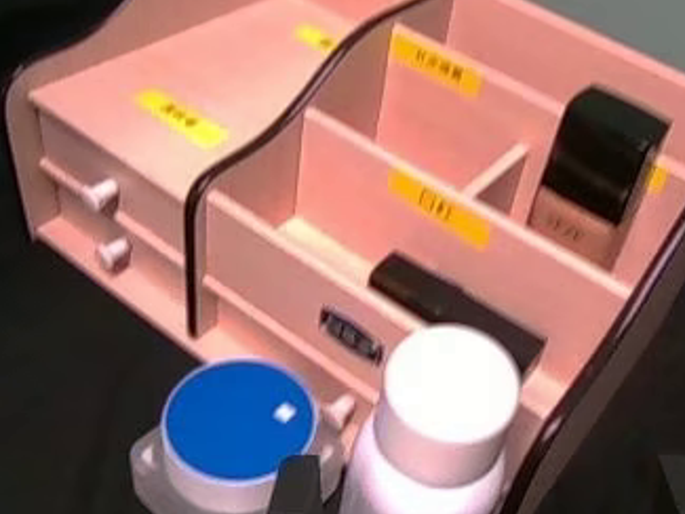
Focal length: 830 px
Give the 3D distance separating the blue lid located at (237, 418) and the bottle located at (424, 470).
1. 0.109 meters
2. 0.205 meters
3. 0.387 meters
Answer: 1.
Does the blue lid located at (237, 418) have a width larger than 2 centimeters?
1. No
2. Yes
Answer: 2.
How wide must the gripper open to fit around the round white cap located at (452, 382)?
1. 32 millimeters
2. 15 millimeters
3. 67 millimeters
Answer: 1.
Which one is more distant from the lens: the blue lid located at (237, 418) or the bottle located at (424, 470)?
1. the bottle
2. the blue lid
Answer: 2.
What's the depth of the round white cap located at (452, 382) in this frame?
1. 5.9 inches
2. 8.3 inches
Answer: 2.
